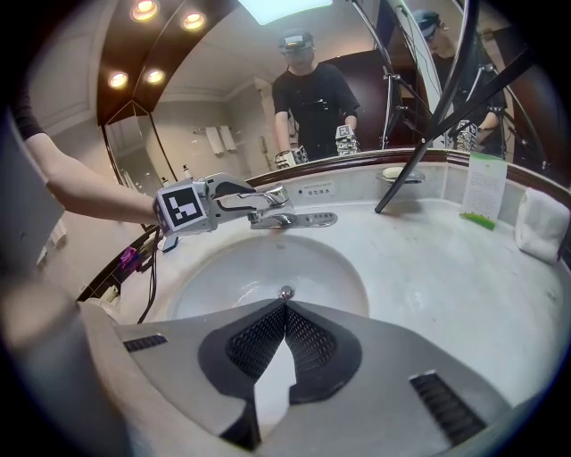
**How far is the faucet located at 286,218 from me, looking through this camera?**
around 353 millimetres

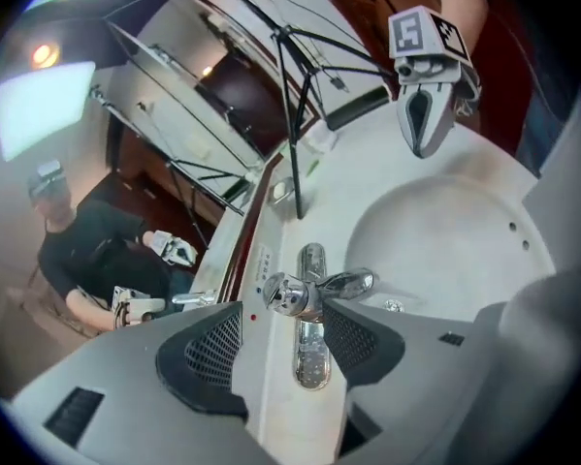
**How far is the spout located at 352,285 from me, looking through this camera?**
around 148 millimetres

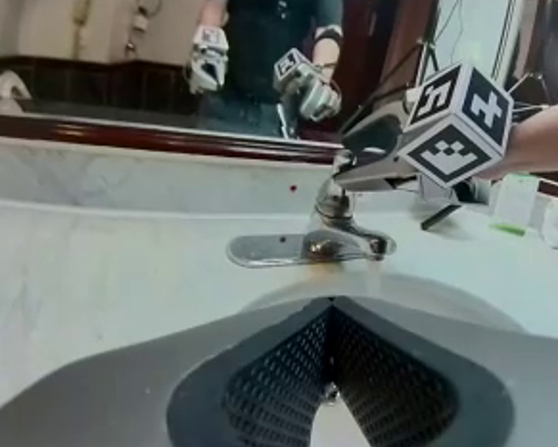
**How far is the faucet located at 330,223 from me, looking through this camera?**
around 379 millimetres

